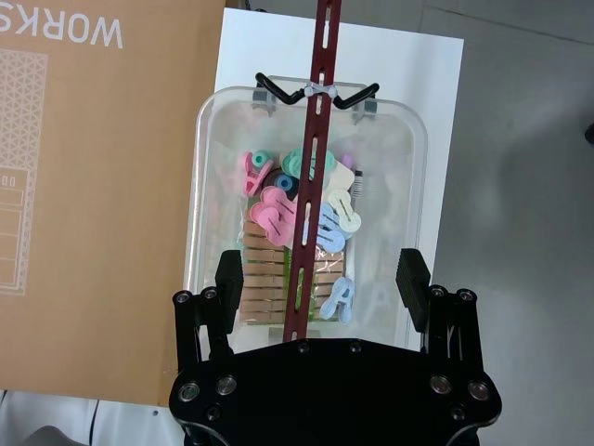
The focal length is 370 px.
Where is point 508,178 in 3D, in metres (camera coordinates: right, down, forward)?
(0.614, -0.129, 1.039)

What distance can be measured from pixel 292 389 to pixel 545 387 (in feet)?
4.560

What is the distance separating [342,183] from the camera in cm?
44.0

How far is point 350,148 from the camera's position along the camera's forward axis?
0.420 m

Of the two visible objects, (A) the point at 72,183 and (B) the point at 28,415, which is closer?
(A) the point at 72,183

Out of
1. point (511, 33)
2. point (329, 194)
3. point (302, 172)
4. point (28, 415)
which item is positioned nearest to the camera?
point (302, 172)

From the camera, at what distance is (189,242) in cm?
30.8

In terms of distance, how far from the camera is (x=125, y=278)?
0.488 meters

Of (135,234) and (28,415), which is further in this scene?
(28,415)

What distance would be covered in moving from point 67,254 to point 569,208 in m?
1.257

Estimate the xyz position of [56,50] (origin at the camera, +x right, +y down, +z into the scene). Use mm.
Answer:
(-311, -225, 470)

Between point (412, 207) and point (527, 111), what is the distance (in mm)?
942

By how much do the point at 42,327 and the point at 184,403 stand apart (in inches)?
19.61

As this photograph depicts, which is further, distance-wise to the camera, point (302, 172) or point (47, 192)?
point (47, 192)

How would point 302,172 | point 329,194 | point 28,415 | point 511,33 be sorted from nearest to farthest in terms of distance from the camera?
point 302,172 < point 329,194 < point 28,415 < point 511,33

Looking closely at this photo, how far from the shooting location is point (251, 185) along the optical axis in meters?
0.440

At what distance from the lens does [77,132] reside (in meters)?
0.476

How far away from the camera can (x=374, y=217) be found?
46.3 centimetres

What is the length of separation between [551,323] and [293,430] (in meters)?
1.313

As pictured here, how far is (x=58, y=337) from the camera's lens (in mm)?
488

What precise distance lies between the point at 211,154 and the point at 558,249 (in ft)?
3.802

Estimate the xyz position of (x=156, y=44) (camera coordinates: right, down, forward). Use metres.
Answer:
(-0.181, -0.235, 0.474)

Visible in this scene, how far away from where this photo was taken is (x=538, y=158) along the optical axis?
103.5cm
